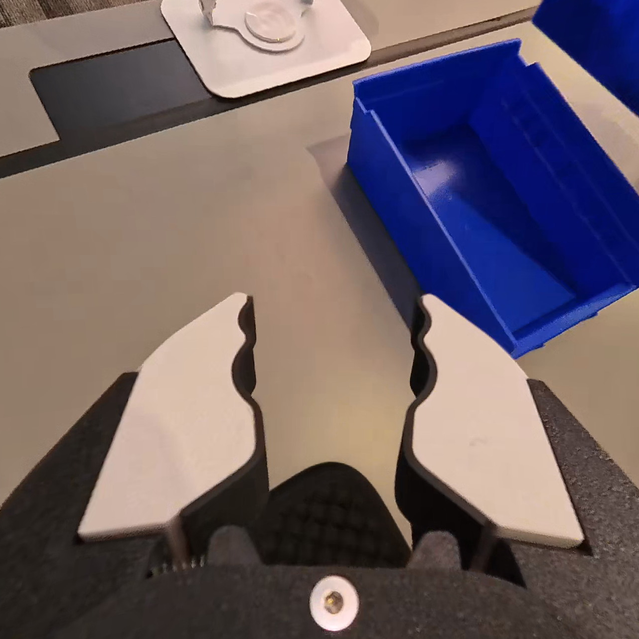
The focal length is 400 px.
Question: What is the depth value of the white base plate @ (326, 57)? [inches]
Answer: 20

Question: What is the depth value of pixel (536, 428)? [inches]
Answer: 3

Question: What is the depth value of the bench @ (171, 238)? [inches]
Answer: 16

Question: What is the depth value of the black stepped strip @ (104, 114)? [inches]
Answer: 17

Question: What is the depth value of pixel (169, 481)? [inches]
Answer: 3

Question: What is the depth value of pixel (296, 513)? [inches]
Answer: 13

